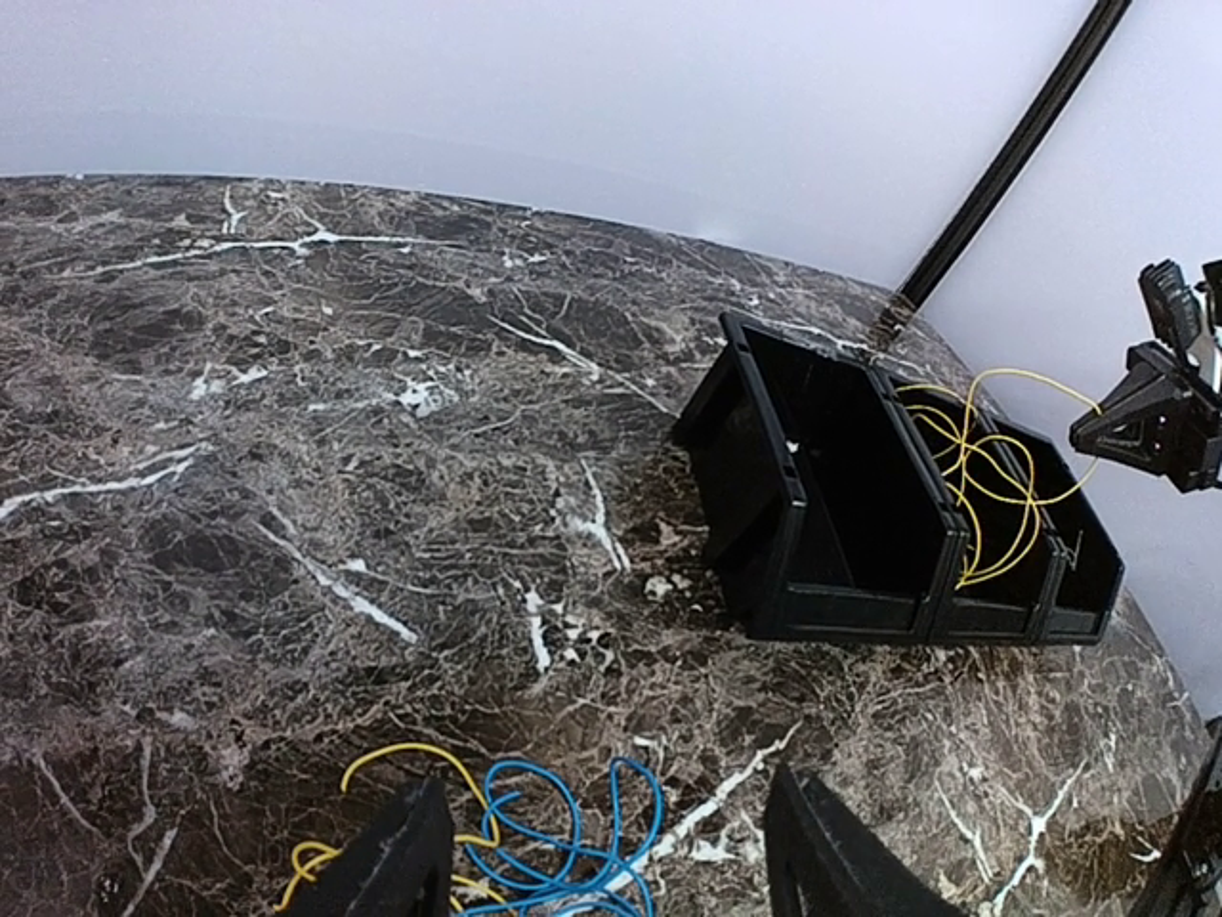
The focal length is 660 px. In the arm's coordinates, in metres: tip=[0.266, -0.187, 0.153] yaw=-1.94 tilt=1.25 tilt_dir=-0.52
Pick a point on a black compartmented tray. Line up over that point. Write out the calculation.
Black compartmented tray: pixel (837, 530)
Where the gripper would land: (443, 899)
Gap right in the image ~ 0.219 m
Gap up in the image ~ 0.225 m
Image right, in the arm's axes = (cos(yaw), sin(yaw)) = (cos(-1.94), sin(-1.94)) = (-0.361, -0.933)
Image up, in the arm's axes = (-sin(yaw), cos(yaw)) = (0.933, -0.361)
Move = gap right * image right + gap up * image up = 0.219 * (-0.361, -0.933) + 0.225 * (0.933, -0.361) = (0.131, -0.286) m
Goal = tip + move = (0.266, -0.187) + (0.131, -0.286) = (0.397, -0.473) m
Distance to move = sqrt(0.131**2 + (-0.286)**2) = 0.315 m
Already lined up (within 0.02 m)? 0.315 >= 0.02, so no
